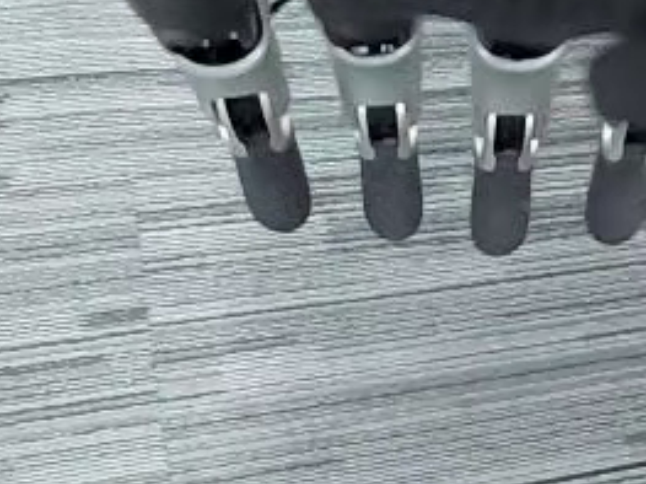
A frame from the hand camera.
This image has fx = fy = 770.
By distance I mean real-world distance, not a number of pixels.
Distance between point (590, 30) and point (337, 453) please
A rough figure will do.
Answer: Roughly 49 centimetres.
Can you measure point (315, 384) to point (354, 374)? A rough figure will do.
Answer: Close to 3 centimetres.
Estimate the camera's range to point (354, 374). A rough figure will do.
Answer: Looks like 57 centimetres.
